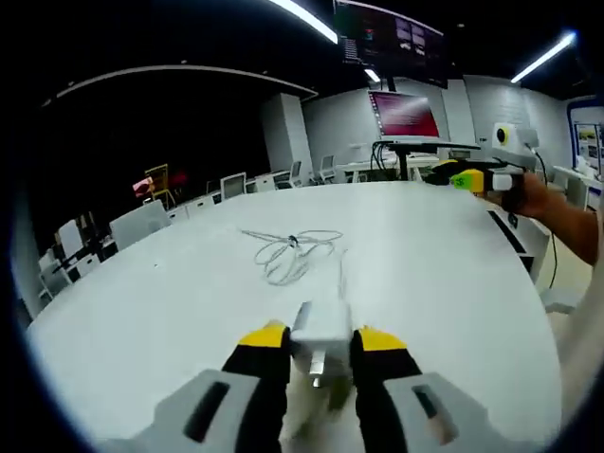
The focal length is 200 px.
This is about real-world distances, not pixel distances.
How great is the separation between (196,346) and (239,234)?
12.49 inches

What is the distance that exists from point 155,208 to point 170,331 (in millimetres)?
1389

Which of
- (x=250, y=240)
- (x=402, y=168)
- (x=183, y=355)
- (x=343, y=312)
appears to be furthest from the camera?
(x=402, y=168)

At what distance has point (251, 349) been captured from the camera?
0.258 feet

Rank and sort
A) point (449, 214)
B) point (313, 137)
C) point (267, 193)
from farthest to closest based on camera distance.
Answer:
point (313, 137), point (267, 193), point (449, 214)

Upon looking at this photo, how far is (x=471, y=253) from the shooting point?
17.4 centimetres

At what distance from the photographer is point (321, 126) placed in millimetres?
4432

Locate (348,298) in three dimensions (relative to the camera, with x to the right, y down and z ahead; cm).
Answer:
(4.3, 6.7, 17.6)

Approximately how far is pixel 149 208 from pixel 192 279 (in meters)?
1.290

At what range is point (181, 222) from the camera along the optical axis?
885 mm

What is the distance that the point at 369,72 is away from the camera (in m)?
2.956

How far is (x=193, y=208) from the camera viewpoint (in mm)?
2160

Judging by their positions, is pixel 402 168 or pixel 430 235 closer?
pixel 430 235

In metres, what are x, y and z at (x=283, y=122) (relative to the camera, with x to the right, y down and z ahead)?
(-0.394, -2.096, 3.655)

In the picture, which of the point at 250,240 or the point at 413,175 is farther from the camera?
the point at 413,175

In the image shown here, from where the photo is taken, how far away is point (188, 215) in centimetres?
208.9

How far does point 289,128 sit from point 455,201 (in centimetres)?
392.4

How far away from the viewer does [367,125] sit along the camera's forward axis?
3863 mm

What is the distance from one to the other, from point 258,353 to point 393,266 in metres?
0.177

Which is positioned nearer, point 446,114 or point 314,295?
point 314,295

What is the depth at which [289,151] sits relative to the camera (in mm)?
3830

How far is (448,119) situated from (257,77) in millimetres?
3875

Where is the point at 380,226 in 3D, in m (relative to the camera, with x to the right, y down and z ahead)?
(0.130, 0.000, 0.314)
